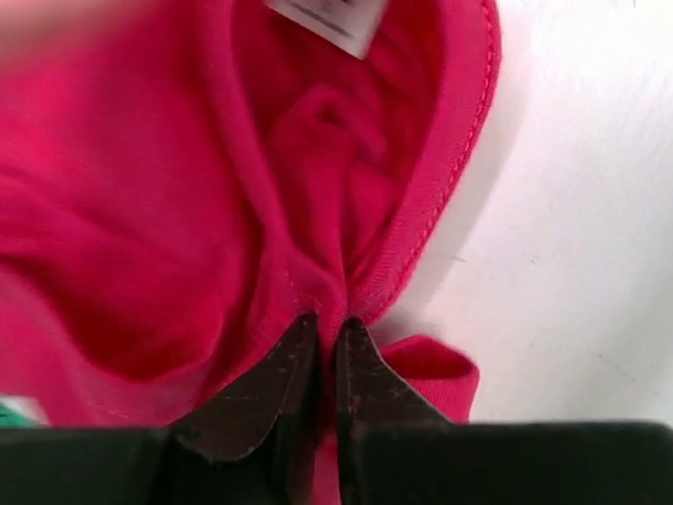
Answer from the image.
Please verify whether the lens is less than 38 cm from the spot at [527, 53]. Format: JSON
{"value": true}
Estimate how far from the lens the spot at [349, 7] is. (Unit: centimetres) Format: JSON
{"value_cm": 15.6}
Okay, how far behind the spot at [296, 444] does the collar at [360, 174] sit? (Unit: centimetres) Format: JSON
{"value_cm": 8.1}
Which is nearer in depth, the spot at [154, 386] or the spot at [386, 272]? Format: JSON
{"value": "spot at [386, 272]"}
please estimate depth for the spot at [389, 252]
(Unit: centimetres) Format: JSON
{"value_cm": 15.7}
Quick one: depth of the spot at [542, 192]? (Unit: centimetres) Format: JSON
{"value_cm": 16.5}
